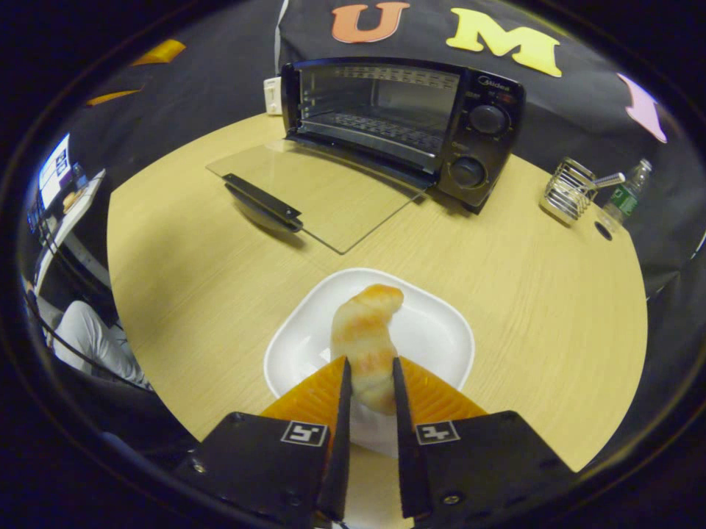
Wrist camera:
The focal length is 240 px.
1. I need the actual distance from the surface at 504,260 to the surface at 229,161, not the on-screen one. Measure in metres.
0.48 m
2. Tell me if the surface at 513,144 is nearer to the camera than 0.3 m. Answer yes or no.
yes
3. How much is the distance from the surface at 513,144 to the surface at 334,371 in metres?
0.28 m
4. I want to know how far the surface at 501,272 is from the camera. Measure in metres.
0.21 m
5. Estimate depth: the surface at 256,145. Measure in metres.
0.40 m
